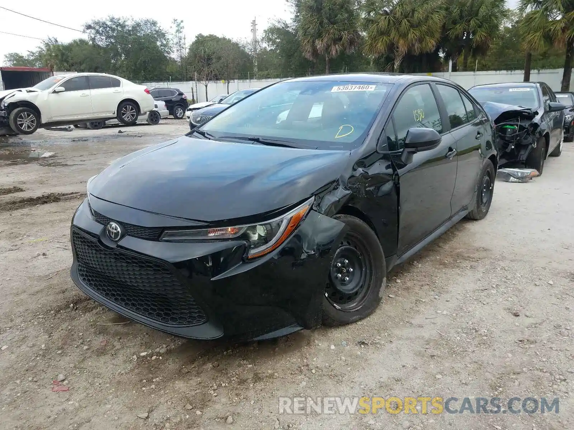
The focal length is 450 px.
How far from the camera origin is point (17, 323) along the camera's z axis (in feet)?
9.66

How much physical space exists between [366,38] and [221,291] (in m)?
26.3

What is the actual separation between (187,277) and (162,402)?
642 millimetres

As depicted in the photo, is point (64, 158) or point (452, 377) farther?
point (64, 158)

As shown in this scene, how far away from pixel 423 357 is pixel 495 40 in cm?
2828

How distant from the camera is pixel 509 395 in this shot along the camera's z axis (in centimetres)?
228

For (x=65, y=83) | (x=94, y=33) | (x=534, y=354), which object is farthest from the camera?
(x=94, y=33)

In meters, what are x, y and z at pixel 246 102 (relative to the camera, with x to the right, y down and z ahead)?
(-0.36, -1.00, 3.98)

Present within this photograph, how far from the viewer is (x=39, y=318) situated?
300cm

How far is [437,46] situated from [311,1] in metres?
9.72

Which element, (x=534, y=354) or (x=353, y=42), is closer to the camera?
(x=534, y=354)

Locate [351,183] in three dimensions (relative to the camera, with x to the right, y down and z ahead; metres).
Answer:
(0.39, -0.19, 2.71)

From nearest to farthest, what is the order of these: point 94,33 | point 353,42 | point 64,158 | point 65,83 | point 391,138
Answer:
point 391,138
point 64,158
point 65,83
point 353,42
point 94,33

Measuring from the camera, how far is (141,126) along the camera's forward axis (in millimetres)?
17938

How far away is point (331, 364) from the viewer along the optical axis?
8.29ft

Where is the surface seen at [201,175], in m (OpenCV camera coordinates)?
(-0.49, -0.23, 2.57)

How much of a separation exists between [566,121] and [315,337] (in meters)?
12.8

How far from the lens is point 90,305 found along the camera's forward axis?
3.17 meters

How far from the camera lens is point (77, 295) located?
3305 millimetres

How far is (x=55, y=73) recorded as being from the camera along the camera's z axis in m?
29.5

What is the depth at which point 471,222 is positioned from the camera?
520 centimetres

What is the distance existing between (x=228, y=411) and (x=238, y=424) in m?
0.10

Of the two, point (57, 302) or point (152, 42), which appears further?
point (152, 42)
